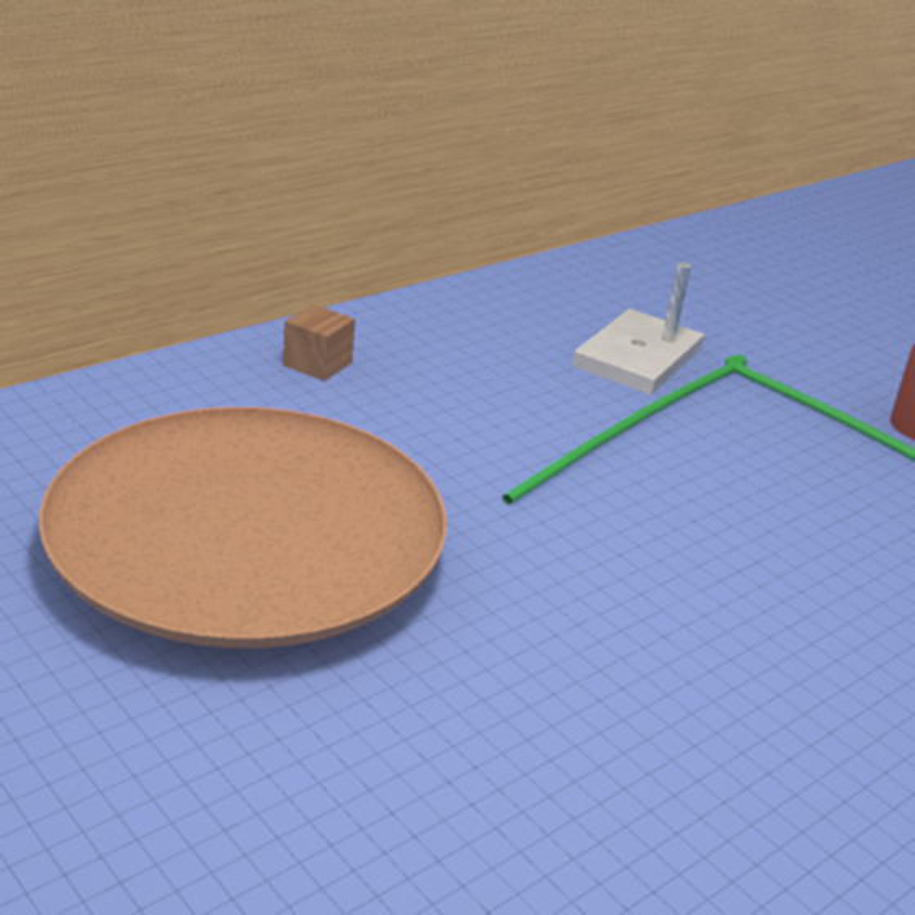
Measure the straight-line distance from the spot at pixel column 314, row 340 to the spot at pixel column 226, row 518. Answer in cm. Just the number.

17.1

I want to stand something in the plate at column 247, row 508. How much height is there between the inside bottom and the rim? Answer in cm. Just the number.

1.9

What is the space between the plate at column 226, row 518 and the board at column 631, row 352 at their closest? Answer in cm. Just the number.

19.5

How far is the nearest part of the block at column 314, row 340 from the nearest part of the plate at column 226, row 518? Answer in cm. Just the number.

8.1

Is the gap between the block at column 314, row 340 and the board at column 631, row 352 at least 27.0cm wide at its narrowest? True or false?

false

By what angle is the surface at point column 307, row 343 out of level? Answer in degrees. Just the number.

90

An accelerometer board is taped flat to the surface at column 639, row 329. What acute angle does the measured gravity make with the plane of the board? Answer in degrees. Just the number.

90

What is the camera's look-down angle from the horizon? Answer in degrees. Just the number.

32

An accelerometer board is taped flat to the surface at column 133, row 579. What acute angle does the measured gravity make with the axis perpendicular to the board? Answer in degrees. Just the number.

0

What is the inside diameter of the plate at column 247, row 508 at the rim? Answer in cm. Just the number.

19.4

